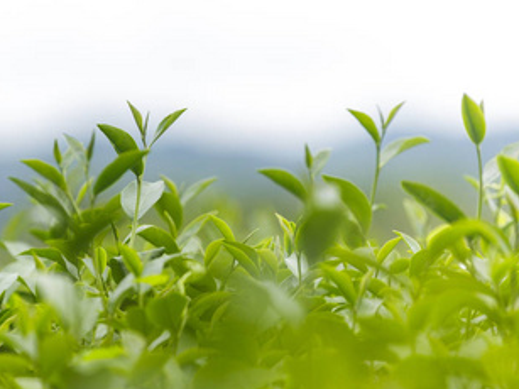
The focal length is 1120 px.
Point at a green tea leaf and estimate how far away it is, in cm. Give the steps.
Position in the image: (320, 224)
Edge pixels: (308, 259), (333, 190)
Size in pixels = √((333 - 308)² + (259 - 190)²) = 73 px
True size ≈ 4.1 cm
Distance from the camera = focal length · true size / size in pixels = 1120 · 4.1 / 73 = 62.9 cm
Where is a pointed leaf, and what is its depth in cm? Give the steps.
Position in the image: (433, 202)
Edge pixels: (403, 181), (464, 217)
Size in pixels = √((464 - 403)² + (217 - 181)²) = 71 px
True size ≈ 4.4 cm
Distance from the camera = focal length · true size / size in pixels = 1120 · 4.4 / 71 = 69.4 cm
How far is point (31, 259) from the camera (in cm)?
85.4
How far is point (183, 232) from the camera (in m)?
0.915
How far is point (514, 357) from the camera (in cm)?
62.3
